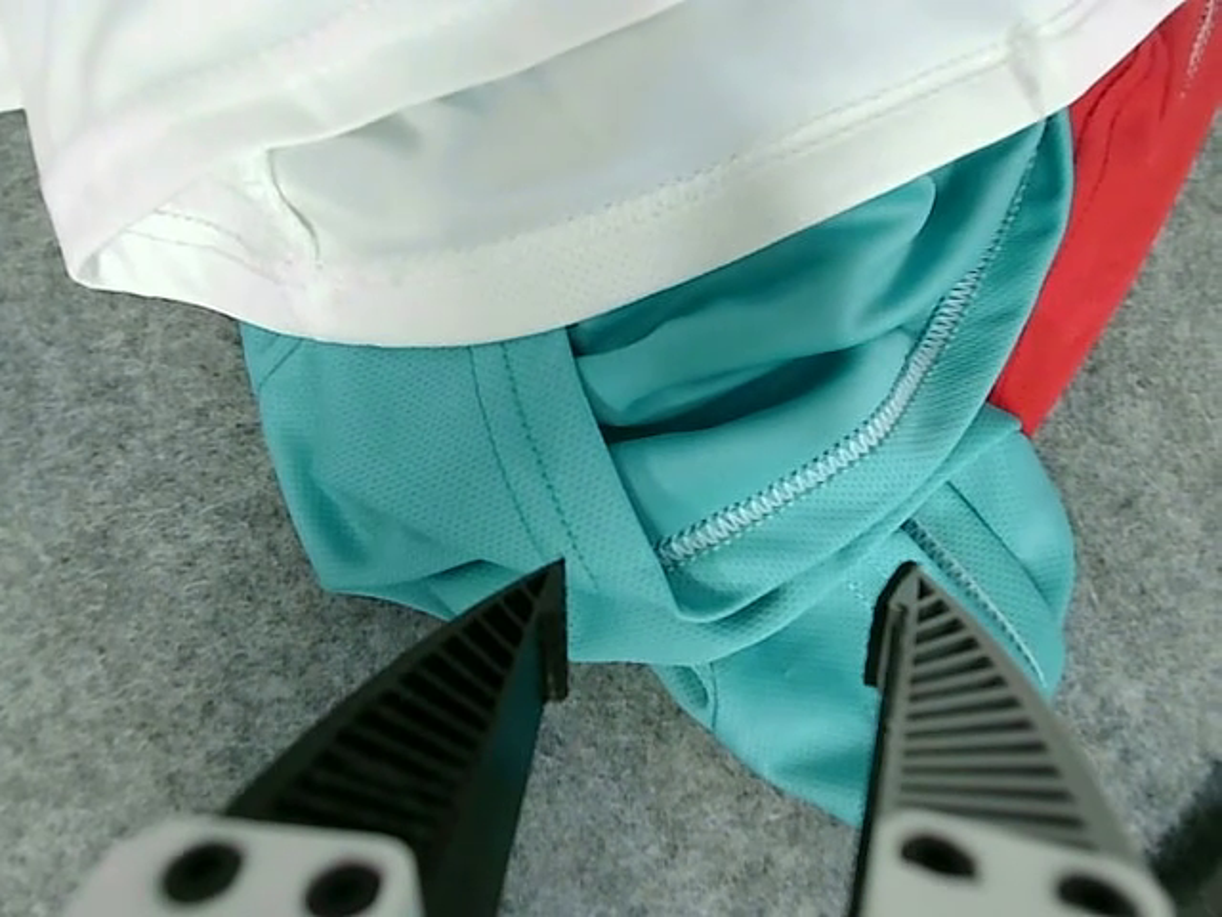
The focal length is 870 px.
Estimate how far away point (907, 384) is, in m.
0.162
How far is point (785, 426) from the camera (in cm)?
15.2
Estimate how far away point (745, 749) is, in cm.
16.9
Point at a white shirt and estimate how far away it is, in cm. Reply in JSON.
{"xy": [575, 134], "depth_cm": 13.7}
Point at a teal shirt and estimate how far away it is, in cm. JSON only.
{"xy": [764, 383], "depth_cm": 15.5}
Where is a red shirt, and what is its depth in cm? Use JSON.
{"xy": [1127, 213], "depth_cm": 19.2}
